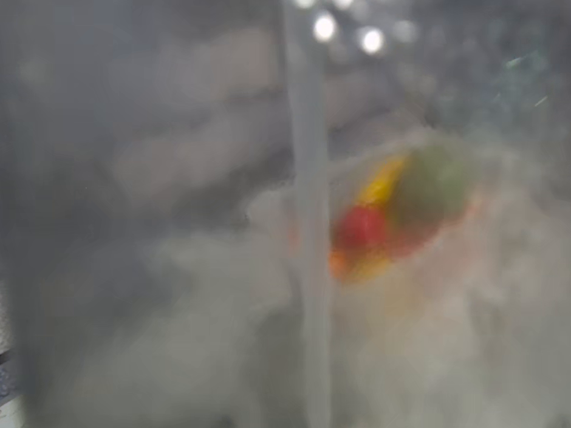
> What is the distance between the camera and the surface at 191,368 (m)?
0.088 m
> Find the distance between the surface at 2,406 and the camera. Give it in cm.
52.2 cm
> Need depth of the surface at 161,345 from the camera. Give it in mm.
97 mm
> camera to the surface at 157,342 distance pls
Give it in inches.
3.9 in
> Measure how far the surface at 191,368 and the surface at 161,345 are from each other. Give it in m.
0.012 m
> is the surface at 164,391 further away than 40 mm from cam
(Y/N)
Y
